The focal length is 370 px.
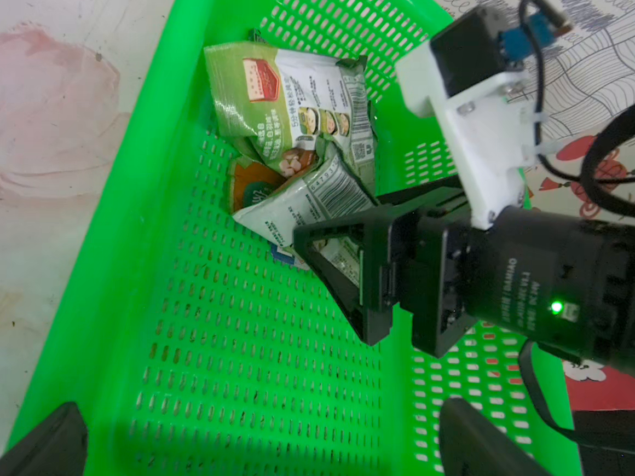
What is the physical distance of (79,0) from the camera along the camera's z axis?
0.22m

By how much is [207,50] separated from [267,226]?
10.8 centimetres

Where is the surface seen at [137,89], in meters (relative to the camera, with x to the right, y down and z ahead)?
(-0.122, -0.094, 0.227)

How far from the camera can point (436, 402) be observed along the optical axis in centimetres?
27.4

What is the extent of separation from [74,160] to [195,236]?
0.266 ft

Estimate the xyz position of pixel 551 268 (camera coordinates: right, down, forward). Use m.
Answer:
(0.096, 0.011, 0.172)

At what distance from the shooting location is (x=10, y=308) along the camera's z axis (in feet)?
0.52

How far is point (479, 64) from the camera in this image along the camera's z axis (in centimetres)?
16.6

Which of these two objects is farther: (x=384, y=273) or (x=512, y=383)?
(x=512, y=383)

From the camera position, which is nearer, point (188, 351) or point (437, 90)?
point (437, 90)

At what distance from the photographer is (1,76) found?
0.18m

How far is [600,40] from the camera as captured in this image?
540mm

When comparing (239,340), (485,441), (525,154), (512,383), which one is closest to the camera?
(485,441)

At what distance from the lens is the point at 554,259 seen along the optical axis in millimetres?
172

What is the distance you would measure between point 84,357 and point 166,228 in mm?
123

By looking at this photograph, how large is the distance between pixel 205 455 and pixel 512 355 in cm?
19.3

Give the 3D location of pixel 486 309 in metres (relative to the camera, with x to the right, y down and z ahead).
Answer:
(0.077, 0.031, 0.190)

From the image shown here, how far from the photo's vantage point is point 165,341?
0.649ft

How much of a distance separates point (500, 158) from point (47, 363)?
0.660 feet

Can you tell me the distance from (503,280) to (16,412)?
0.23 m

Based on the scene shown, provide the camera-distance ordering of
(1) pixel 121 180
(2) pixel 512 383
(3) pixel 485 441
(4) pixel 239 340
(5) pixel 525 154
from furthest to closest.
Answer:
(2) pixel 512 383 > (4) pixel 239 340 > (5) pixel 525 154 > (1) pixel 121 180 > (3) pixel 485 441

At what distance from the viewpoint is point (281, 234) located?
25.1 centimetres
